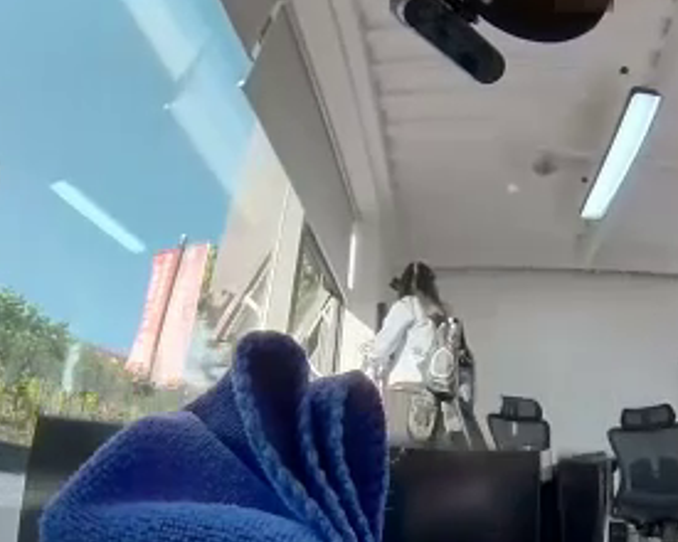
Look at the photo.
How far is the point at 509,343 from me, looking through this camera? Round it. The point at 509,343 sits about 337 centimeters away.
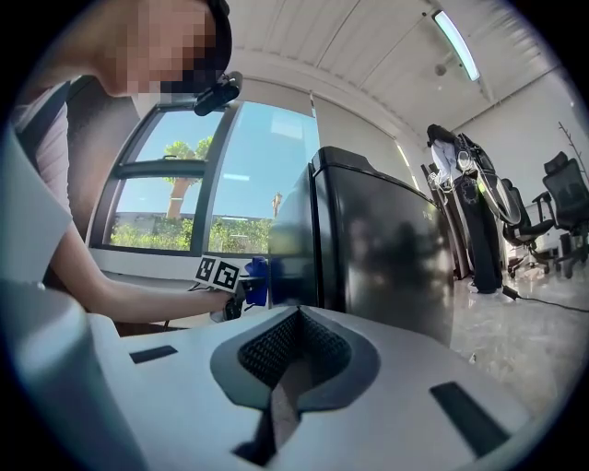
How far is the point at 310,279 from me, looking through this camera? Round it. The point at 310,279 sits about 15 centimeters away.
